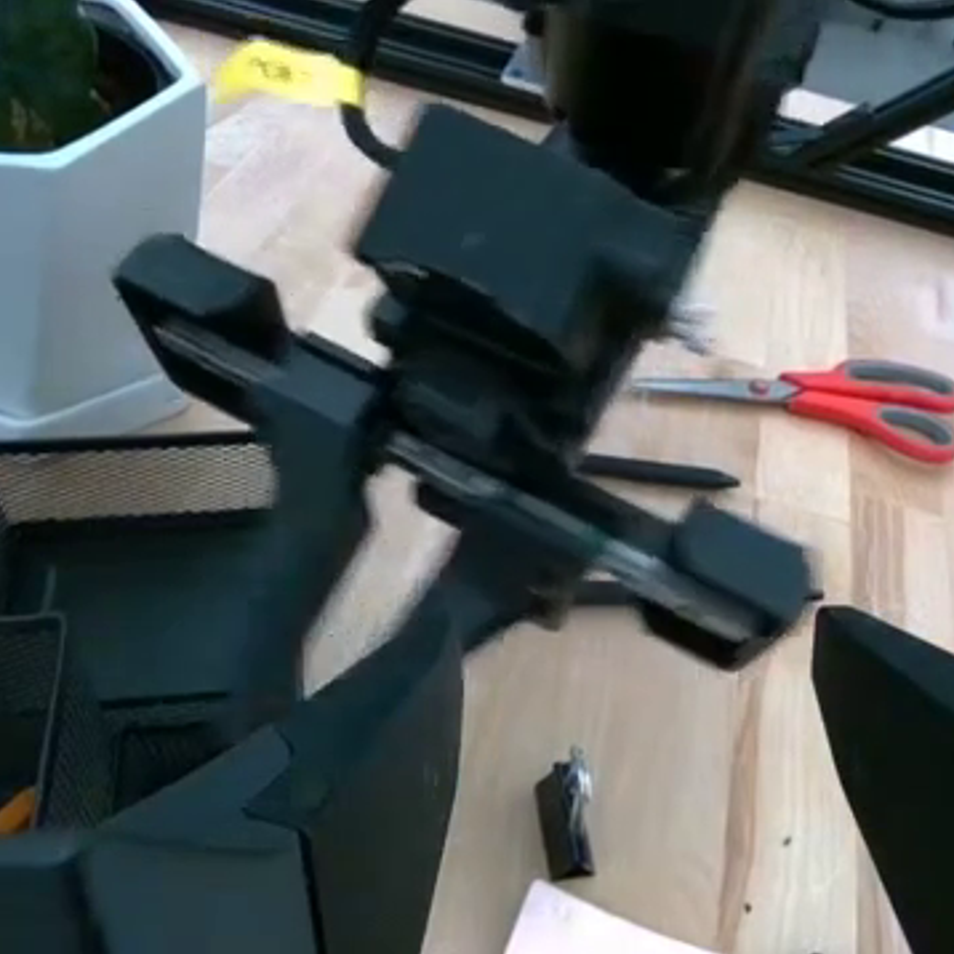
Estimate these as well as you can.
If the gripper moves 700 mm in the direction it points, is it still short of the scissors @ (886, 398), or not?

No.

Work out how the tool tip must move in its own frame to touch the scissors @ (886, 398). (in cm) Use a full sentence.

Move 16.5 cm to the right, 5.7 cm down and 34.8 cm forward.

